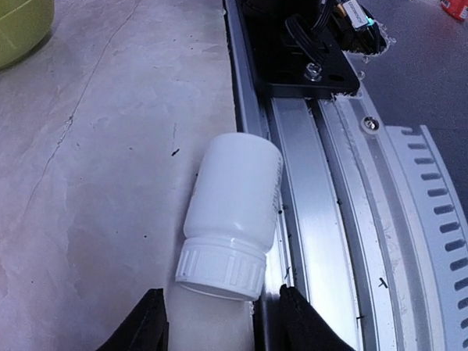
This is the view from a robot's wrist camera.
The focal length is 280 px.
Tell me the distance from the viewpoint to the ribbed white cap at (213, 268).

0.083m.

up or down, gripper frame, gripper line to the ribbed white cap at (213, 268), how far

0.021m up.

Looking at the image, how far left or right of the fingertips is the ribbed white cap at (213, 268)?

0.003m to the left.

